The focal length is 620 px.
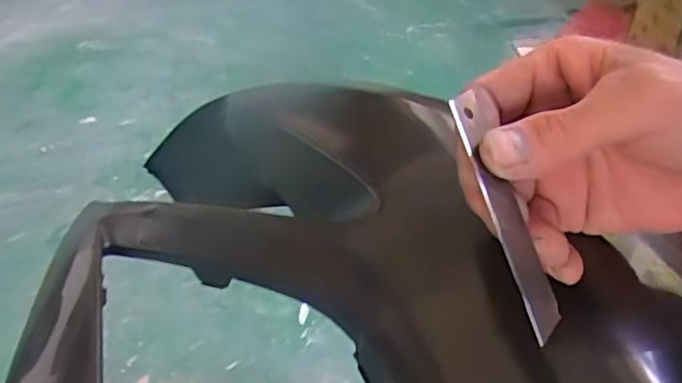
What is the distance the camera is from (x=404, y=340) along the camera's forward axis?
272 millimetres

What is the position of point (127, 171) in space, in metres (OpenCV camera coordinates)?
(-0.537, -0.051, 1.559)

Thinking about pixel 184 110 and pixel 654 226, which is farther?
pixel 184 110

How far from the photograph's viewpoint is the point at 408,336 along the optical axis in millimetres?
272

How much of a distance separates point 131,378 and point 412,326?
103.8 centimetres

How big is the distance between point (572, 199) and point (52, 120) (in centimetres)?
173.0

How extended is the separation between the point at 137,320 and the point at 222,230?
3.164 ft

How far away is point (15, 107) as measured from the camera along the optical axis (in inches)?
68.77

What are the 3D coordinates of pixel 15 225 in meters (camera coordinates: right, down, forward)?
(-0.754, 0.078, 1.435)

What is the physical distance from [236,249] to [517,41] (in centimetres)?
191.1

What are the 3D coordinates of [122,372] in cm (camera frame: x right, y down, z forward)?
(-41.5, 34.4, 117.7)

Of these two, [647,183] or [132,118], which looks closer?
[647,183]

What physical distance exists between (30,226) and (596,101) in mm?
1450

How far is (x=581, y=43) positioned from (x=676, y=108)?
0.161 feet

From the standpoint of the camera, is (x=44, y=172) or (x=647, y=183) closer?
(x=647, y=183)

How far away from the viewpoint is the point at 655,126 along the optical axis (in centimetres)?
22.0

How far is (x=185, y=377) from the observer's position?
1.194 metres

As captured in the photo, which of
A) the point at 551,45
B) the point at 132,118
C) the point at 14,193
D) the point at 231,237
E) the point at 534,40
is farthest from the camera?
the point at 534,40

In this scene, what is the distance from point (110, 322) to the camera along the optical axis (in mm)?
1249

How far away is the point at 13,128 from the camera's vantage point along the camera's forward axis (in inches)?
67.00

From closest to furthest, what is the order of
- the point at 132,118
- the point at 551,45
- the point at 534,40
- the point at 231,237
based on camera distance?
the point at 551,45
the point at 231,237
the point at 132,118
the point at 534,40

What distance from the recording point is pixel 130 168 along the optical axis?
5.136 feet

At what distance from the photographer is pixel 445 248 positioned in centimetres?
29.8
